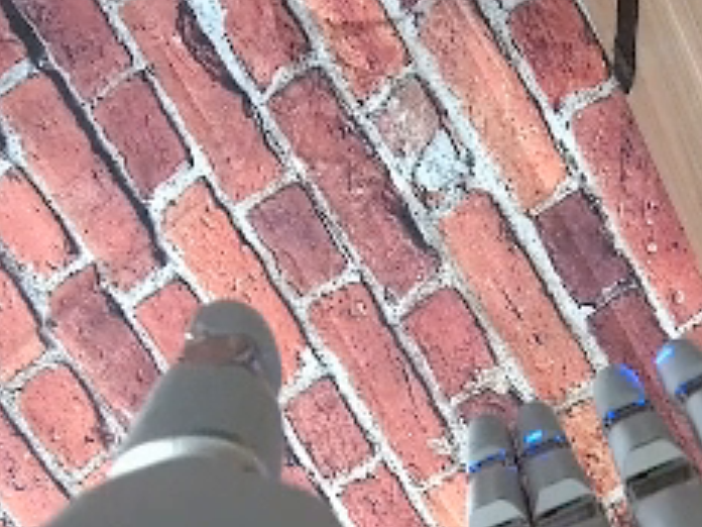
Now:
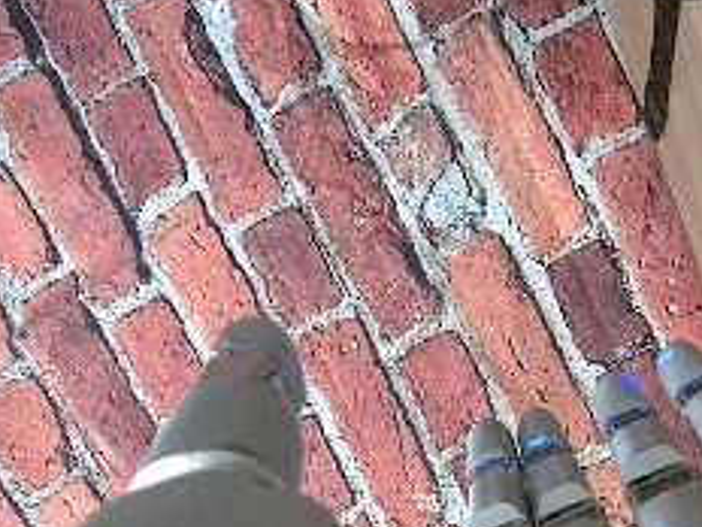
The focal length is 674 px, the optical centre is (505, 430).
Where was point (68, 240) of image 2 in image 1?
[85, 232]
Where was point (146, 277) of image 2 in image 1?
[162, 260]
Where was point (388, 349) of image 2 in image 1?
[393, 309]
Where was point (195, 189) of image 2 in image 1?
[201, 173]
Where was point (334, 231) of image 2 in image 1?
[334, 203]
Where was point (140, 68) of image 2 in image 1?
[138, 62]
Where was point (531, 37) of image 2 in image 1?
[504, 4]
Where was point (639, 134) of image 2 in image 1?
[611, 88]
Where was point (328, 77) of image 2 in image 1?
[317, 57]
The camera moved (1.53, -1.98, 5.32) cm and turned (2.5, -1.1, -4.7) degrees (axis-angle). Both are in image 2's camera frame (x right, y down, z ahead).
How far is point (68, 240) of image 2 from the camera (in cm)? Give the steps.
Same point in image 1: (85, 232)
Lens distortion: small, but non-square pixels can throw off triangulation
Estimated depth ≈ 57.0 cm
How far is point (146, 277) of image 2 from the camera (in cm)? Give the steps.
Same point in image 1: (162, 260)
Lens distortion: small, but non-square pixels can throw off triangulation
Estimated depth ≈ 56.9 cm
